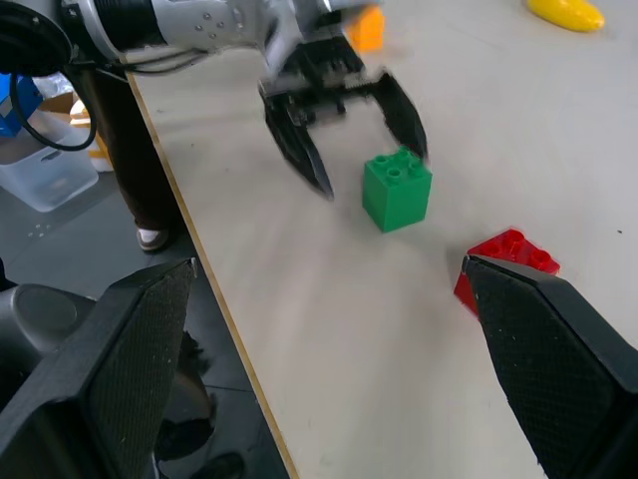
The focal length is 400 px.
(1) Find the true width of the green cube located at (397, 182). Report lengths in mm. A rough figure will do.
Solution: 51 millimetres
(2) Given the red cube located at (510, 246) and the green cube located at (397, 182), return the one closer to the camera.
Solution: the red cube
